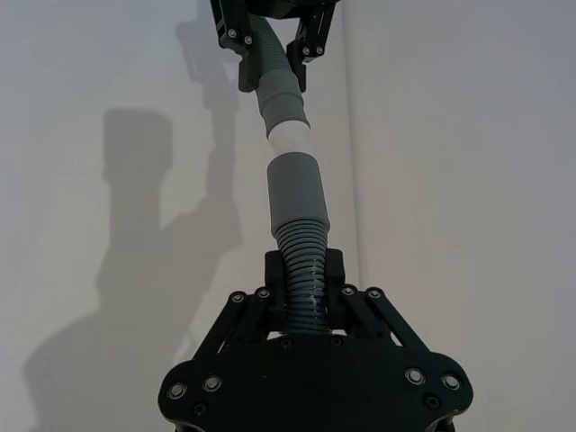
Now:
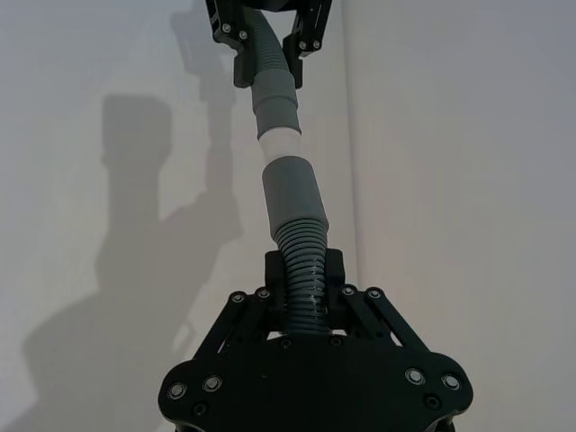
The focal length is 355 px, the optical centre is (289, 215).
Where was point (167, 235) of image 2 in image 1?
[169, 243]
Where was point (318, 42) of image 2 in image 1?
[321, 48]
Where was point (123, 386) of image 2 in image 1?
[123, 398]
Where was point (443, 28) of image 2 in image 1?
[445, 36]
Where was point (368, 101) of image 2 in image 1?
[370, 108]
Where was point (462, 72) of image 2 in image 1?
[464, 79]
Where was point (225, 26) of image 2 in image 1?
[231, 31]
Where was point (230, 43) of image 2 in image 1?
[235, 48]
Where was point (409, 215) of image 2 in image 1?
[412, 223]
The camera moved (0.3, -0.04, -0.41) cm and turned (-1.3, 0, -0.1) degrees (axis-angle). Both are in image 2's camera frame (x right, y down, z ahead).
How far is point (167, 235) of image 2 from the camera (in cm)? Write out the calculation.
Match in image 1: (169, 243)
Lens distortion: small
With the camera's turn undone = (169, 243) rotated by (1.3, 0, 0.1) degrees = (169, 235)
Shift in x = 169 - 167 = 2 px, too small to triangulate
Estimated depth ≈ 30.7 cm
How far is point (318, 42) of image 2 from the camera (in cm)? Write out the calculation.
Match in image 1: (321, 48)
Lens distortion: small
With the camera's turn undone = (321, 48) rotated by (1.3, 0, 0.1) degrees = (322, 38)
Shift in x = 322 - 318 = 4 px, too small to triangulate
Estimated depth ≈ 20.8 cm
